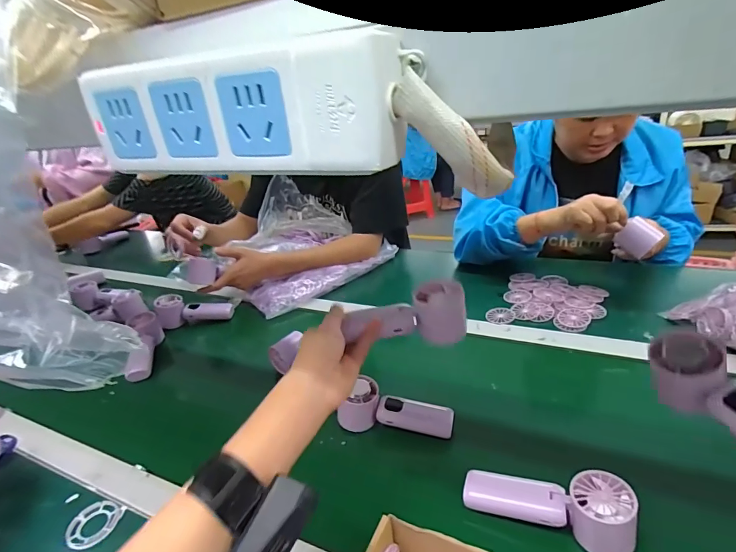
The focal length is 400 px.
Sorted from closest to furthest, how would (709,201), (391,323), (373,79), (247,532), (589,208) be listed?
(373,79)
(247,532)
(391,323)
(589,208)
(709,201)

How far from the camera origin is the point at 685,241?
0.86 meters

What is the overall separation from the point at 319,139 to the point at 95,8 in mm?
156

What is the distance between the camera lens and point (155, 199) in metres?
1.29

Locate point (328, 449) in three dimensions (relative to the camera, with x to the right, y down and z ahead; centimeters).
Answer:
(-5.2, 22.7, 52.5)

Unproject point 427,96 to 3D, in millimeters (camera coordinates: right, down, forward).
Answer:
(22, -67, 149)

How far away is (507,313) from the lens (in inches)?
28.86

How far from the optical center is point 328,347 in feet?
1.26

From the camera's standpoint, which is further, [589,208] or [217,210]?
[217,210]

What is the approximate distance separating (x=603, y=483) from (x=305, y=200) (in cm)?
95.3

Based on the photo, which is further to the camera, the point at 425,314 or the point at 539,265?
the point at 539,265

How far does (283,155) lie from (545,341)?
1.973ft

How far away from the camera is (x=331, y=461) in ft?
1.70

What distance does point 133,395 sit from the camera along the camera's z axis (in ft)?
2.58

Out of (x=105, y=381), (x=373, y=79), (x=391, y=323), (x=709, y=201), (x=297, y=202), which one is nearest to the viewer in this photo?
(x=373, y=79)

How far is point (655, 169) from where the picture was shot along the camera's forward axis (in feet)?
2.79

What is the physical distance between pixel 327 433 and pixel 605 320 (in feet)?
1.63

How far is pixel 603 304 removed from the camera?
0.73 meters

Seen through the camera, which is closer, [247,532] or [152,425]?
[247,532]

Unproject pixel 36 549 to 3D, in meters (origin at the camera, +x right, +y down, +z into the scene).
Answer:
(-0.354, 0.292, 0.427)

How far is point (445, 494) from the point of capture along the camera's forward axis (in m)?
0.56

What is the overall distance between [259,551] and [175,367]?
2.277 feet

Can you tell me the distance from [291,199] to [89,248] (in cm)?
76.1
